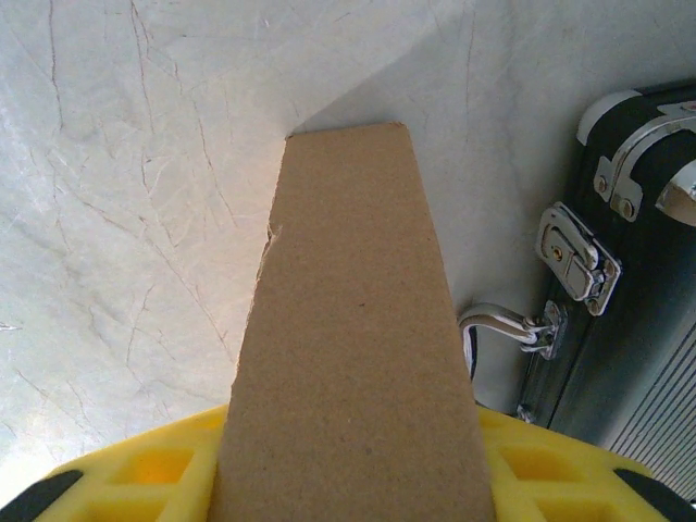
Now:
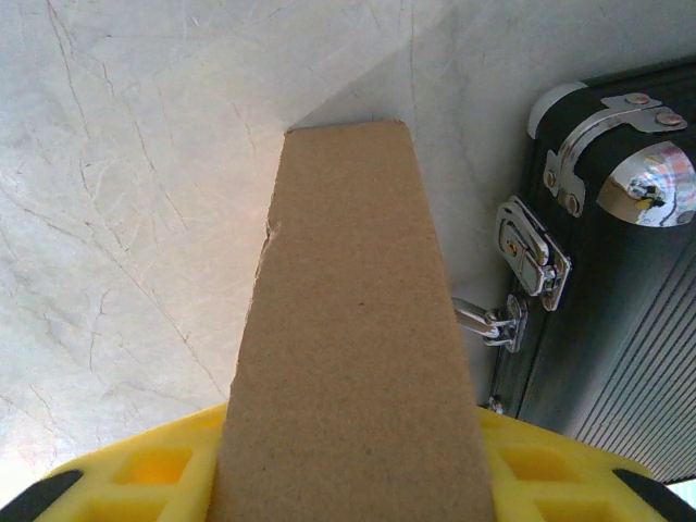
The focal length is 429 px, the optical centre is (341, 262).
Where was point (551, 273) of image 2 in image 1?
[600, 277]
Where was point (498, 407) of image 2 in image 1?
[527, 416]
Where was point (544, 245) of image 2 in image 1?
[593, 250]
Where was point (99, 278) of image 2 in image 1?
[146, 274]
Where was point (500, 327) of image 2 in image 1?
[538, 333]
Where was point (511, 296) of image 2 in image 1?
[550, 302]
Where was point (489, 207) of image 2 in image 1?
[532, 212]
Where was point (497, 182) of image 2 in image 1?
[540, 188]
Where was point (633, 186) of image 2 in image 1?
[695, 190]
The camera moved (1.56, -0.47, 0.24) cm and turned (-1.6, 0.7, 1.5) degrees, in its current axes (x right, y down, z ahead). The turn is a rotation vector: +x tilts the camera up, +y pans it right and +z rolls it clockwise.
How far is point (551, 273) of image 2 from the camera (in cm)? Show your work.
Match in image 1: (600, 277)
Lens distortion: small
Without the rotation = (600, 277) rotated by (1.6, -0.7, -1.5) degrees = (593, 258)
Shift in x = 593 - 551 = 42 px
Pixels from centre = 593 - 341 = 252 px
Depth = (focal length * move right - pixels from centre * move ahead) / shift = (429 * 1.56 - 252 * 0.24) / 42 = (669.24 - 60.48) / 42 = 608.76 / 42 = 14.5 cm
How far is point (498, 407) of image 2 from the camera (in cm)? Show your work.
Match in image 1: (527, 416)
Lens distortion: small
Without the rotation = (527, 416) rotated by (1.6, -0.7, -1.5) degrees = (523, 397)
Shift in x = 523 - 498 = 25 px
Pixels from centre = 523 - 341 = 182 px
Depth = (focal length * move right - pixels from centre * move ahead) / shift = (429 * 1.56 - 182 * 0.24) / 25 = (669.24 - 43.68) / 25 = 625.56 / 25 = 25.0 cm
